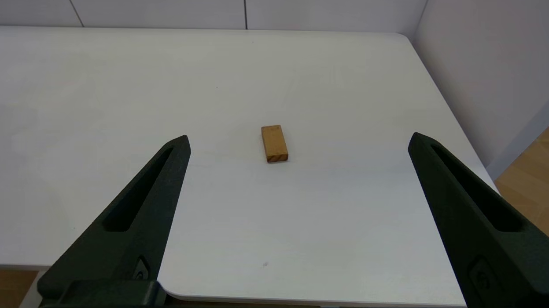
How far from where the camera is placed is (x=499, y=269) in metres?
0.071

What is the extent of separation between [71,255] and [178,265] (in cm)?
25.0

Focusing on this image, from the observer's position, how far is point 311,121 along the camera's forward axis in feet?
1.502

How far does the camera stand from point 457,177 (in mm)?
96

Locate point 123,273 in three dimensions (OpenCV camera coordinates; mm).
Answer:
(-36, 29, 67)

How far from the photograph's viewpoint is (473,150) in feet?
1.372

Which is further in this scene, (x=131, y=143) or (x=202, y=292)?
(x=131, y=143)

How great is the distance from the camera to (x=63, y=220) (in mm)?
327

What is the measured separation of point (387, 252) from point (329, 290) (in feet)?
0.261

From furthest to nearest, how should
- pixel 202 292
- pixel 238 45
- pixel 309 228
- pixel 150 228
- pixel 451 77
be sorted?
pixel 238 45 > pixel 451 77 > pixel 309 228 > pixel 202 292 > pixel 150 228

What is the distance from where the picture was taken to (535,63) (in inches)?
14.29

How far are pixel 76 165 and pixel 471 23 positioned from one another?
0.660 metres

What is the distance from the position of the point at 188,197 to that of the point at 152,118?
6.97 inches

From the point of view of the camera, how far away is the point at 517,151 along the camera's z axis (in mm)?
404

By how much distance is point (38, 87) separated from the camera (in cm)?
51.4

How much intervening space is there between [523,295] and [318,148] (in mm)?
354

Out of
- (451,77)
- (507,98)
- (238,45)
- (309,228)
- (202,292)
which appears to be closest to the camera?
(202,292)

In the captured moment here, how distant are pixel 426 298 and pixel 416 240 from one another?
0.062m

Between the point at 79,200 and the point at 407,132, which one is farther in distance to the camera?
the point at 407,132

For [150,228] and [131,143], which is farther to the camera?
[131,143]

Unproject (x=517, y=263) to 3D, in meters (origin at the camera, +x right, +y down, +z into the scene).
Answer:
(0.057, 0.026, 0.066)

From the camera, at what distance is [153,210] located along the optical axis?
8.5 cm

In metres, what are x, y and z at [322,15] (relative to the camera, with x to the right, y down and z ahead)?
(0.109, -0.319, 0.651)
